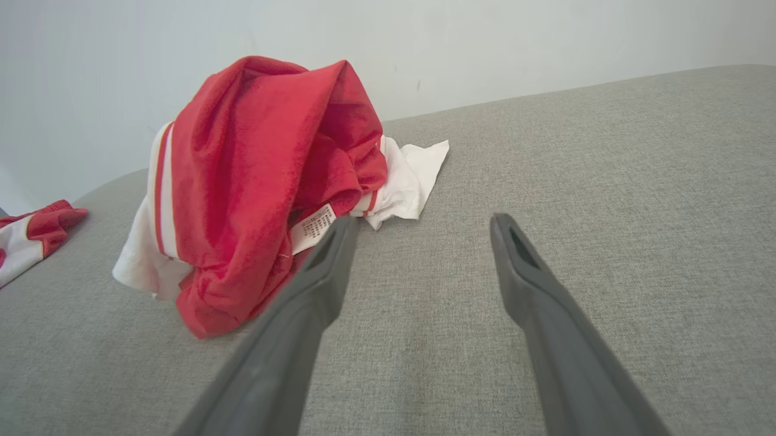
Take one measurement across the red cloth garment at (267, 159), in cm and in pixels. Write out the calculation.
Actual size ≈ 19.2 cm
Endpoints: (144, 289), (353, 70)
Size in pixels = sqrt((353 - 144)^2 + (289 - 70)^2) = 303 px
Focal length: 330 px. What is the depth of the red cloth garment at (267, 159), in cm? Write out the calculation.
Distance from the camera = focal length * actual size / size in pixels = 330 * 19.2 / 303 = 20.9 cm
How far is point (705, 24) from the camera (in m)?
0.50
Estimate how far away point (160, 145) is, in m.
0.20
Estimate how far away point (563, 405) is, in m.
0.06
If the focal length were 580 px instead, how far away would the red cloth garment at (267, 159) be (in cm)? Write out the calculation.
Distance from the camera = focal length * actual size / size in pixels = 580 * 19.2 / 303 = 36.8 cm
